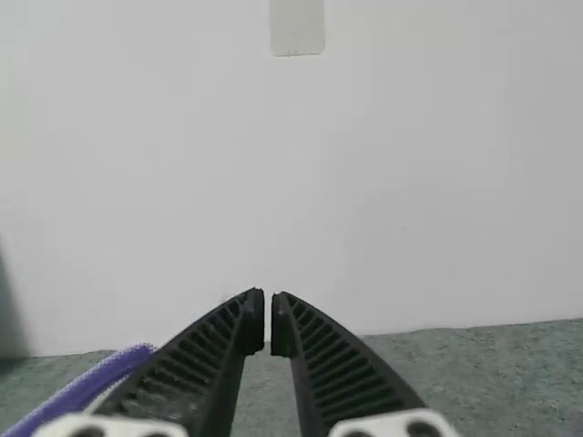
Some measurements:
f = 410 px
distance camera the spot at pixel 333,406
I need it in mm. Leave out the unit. 82
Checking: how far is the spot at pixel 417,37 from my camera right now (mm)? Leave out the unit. 437
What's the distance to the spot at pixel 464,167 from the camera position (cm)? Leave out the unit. 46.1
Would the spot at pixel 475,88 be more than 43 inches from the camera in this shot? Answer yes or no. no
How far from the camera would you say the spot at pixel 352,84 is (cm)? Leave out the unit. 45.1
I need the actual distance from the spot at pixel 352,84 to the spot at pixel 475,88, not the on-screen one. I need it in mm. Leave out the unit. 132
